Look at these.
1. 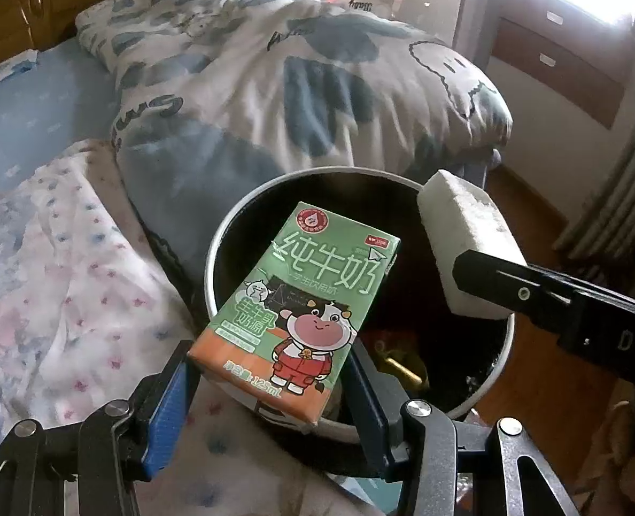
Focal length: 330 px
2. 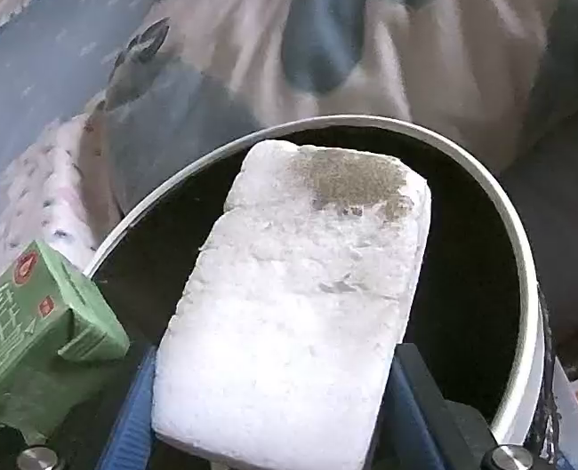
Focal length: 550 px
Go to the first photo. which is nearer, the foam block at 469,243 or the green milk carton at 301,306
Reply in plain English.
The green milk carton, by the look of it.

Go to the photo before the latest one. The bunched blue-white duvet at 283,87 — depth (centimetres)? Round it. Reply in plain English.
33 cm from the camera.

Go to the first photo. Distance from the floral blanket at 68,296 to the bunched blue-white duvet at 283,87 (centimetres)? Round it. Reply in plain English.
29 cm or so.

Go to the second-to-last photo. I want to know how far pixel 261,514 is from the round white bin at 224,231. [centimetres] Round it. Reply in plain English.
Best guess: 16 cm.

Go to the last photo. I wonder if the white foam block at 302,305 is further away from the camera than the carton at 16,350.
Nope.

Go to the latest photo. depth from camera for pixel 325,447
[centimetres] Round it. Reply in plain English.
10 cm from the camera.

